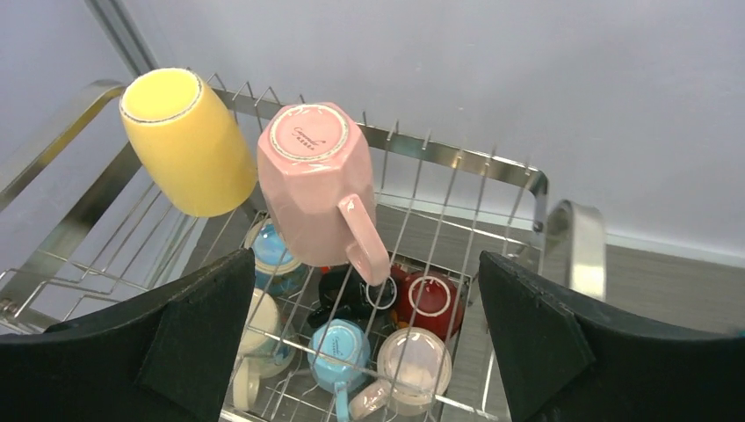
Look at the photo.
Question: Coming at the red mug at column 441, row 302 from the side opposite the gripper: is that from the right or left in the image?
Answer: right

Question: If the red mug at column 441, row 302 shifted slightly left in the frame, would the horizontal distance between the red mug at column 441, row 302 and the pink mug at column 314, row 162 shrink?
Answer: yes

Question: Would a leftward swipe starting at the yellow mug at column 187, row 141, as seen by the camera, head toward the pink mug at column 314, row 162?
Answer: no

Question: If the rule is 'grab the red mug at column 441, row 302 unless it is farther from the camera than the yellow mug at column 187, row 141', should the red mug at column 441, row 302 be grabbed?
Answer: no

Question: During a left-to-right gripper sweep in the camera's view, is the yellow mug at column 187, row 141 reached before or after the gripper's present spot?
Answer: before

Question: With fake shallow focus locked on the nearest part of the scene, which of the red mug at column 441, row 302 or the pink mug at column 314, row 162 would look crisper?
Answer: the pink mug

